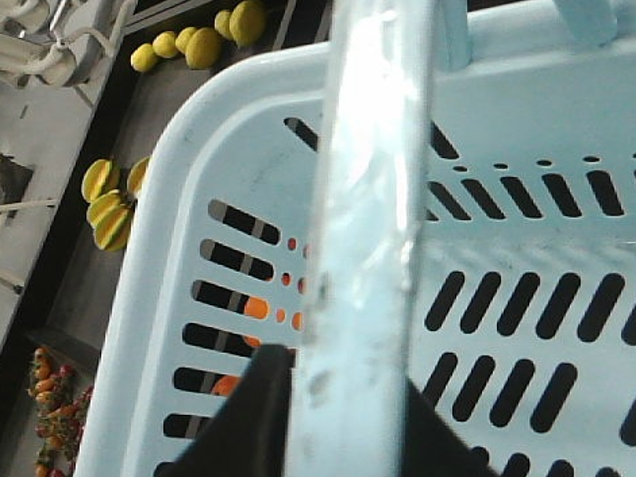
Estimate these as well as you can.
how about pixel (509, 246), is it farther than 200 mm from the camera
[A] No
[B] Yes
B
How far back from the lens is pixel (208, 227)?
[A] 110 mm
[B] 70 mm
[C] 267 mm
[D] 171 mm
C
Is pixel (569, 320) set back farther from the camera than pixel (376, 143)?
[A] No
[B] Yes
B
